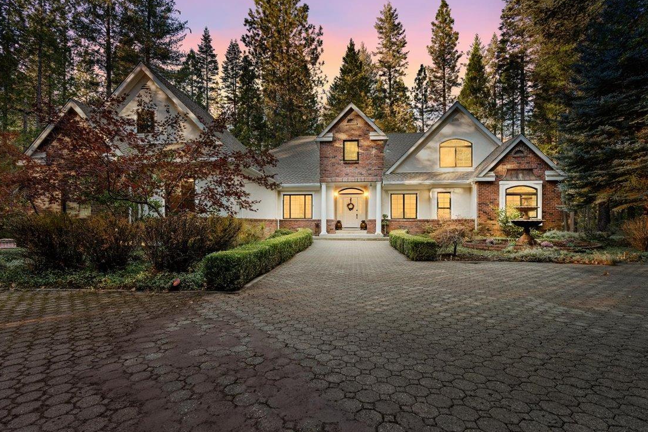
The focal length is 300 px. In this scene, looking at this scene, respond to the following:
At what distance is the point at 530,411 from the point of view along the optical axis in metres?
2.41

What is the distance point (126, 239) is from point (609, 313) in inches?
394

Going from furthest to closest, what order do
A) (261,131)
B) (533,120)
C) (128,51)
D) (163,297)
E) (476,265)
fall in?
(261,131) → (533,120) → (128,51) → (476,265) → (163,297)

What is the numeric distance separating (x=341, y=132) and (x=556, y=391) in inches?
689

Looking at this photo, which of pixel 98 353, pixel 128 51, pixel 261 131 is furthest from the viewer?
pixel 261 131

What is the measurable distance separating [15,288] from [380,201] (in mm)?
16370

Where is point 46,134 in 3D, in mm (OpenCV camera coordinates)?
(-13861, -4057, 14494)

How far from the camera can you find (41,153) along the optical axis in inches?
589

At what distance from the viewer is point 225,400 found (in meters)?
2.44

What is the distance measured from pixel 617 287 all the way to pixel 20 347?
10800mm

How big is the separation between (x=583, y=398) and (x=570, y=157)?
1598cm

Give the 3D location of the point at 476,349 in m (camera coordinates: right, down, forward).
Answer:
(1.79, 1.58, 3.56)

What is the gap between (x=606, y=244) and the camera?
13540mm

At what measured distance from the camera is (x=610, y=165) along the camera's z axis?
13.7 m

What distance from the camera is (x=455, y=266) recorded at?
940 centimetres

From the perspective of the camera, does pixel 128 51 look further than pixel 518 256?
Yes

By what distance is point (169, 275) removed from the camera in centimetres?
684

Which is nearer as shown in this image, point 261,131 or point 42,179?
point 42,179

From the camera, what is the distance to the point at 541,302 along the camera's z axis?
562 cm

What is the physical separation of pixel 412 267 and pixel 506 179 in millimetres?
11065

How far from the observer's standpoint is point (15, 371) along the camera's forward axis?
9.57ft

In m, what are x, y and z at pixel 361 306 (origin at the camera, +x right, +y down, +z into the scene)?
(0.64, 1.59, 5.24)

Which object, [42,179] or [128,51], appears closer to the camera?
[42,179]
